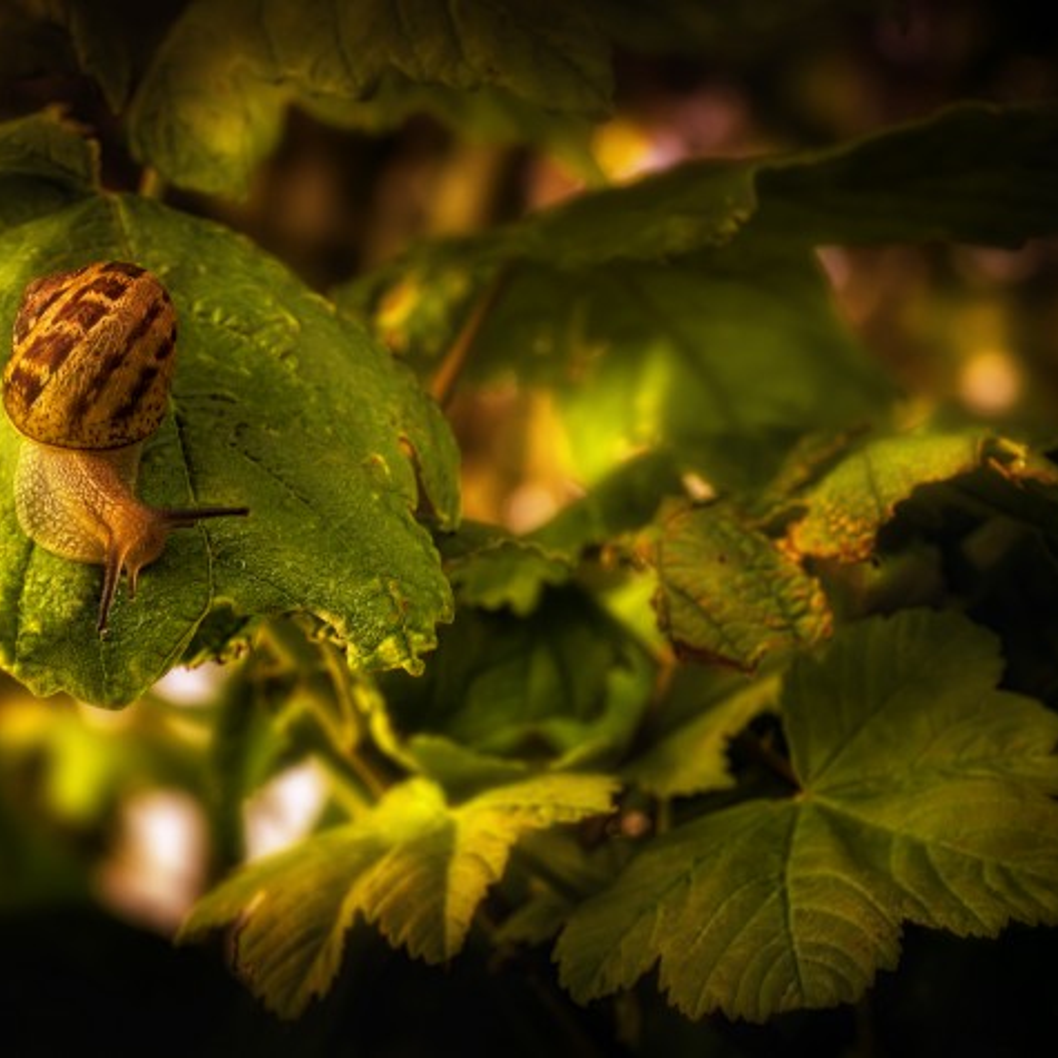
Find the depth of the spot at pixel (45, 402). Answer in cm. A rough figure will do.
28 cm
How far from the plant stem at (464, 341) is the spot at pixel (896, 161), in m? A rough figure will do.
0.08 m
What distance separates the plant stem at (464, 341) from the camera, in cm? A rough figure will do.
37 cm
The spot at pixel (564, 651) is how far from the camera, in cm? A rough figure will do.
34 cm
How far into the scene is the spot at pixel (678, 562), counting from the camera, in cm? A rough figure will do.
31 cm
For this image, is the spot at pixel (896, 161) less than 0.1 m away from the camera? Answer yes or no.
No
